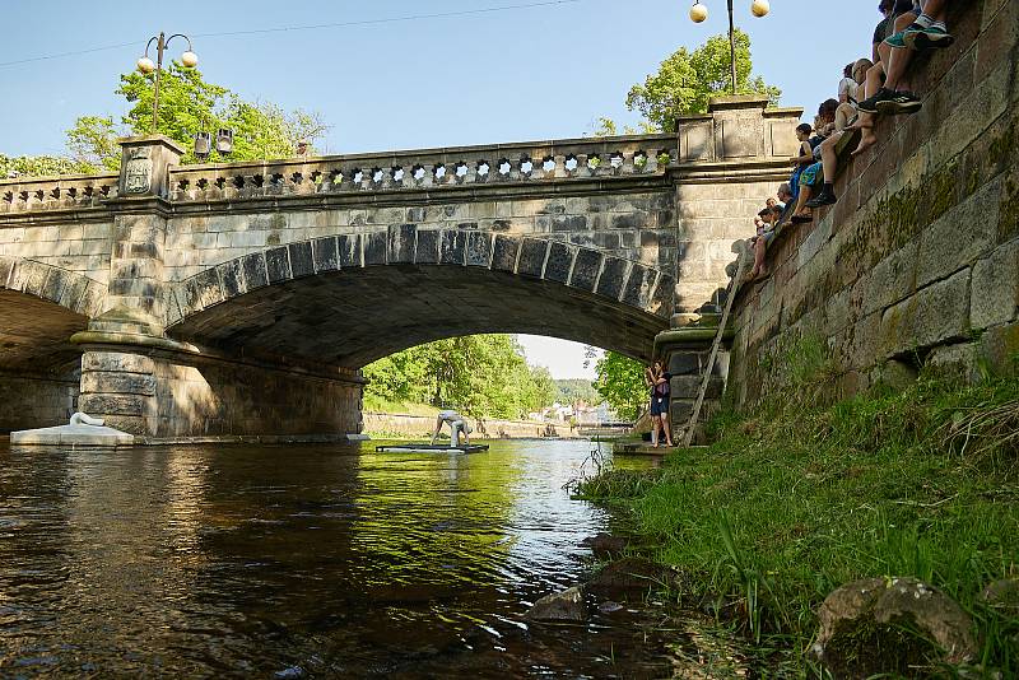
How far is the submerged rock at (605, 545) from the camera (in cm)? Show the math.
Opposite edges: (583, 541), (626, 546)
Real size ~ 20.2 cm
Apparent size = sqrt((626 - 583)**2 + (546 - 541)**2) = 43 px
Focal length ~ 740 px
Distance = focal length * real size / apparent size = 740 * 20.2 / 43 = 347.6 cm
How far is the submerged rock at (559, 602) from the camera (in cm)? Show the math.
Opposite edges: (525, 615), (585, 602)
Real size ~ 19.2 cm
Apparent size = sqrt((585 - 525)**2 + (615 - 602)**2) = 61 px
Distance = focal length * real size / apparent size = 740 * 19.2 / 61 = 232.9 cm
